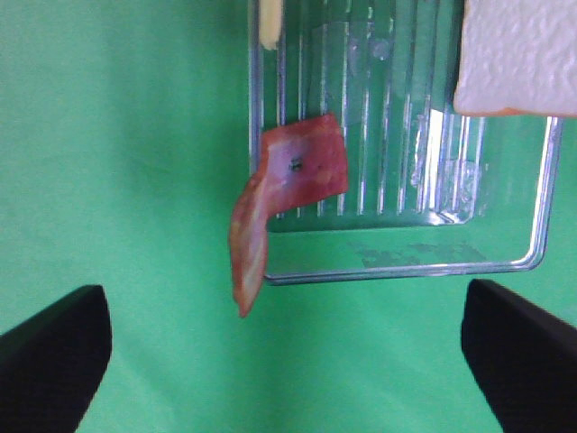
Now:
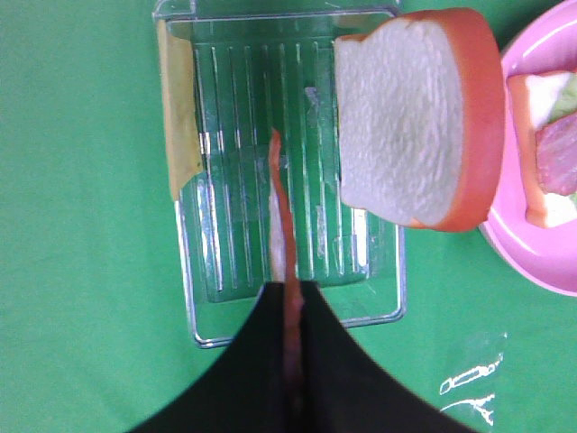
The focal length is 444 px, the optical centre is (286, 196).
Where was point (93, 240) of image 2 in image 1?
[121, 137]
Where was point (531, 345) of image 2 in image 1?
out of view
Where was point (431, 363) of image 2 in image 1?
hidden
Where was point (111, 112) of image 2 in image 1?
out of view
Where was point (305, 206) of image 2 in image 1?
[403, 114]
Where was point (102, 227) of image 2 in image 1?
[134, 120]
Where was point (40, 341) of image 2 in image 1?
[43, 268]
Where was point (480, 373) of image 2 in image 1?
out of view
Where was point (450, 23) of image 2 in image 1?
out of view
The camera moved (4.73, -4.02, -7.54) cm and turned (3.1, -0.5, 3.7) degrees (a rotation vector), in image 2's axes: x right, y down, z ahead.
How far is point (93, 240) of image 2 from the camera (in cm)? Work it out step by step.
In image 1: (121, 137)
Lens distortion: small
Without the rotation = (121, 137) rotated by (-3.1, 0.5, -3.7) degrees = (124, 172)
Shift in y = 172 - 240 = -68 px
Pixels from centre = 172 - 196 = -24 px
Depth = (focal length × move down - pixels from centre × move ahead) / shift = (444 × (-4.02) - (-24) × (-7.54)) / (-68) = (-1784.88 - 180.96) / (-68) = -1965.84 / (-68) = 28.9 cm
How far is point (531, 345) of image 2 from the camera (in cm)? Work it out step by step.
In image 1: out of view, so can't triangulate
Estimated depth ≈ 35.9 cm
